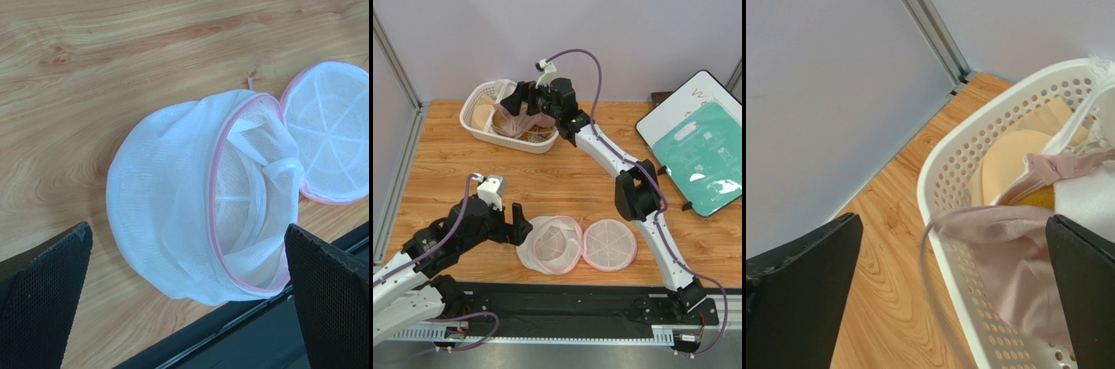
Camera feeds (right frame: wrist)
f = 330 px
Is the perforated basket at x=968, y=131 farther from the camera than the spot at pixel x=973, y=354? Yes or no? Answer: Yes
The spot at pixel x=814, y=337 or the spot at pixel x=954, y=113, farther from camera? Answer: As for the spot at pixel x=814, y=337 and the spot at pixel x=954, y=113, the farther away is the spot at pixel x=954, y=113.
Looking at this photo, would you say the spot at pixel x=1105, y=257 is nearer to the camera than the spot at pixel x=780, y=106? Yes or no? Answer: Yes
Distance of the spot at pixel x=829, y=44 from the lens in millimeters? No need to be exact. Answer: Along the camera's viewing axis, the spot at pixel x=829, y=44 is 501 millimetres out.
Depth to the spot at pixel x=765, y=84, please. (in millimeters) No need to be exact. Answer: The spot at pixel x=765, y=84 lies at roughly 481 millimetres from the camera.
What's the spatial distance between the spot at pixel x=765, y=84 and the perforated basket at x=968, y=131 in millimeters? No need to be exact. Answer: The 3D distance between the spot at pixel x=765, y=84 and the perforated basket at x=968, y=131 comes to 307 millimetres.
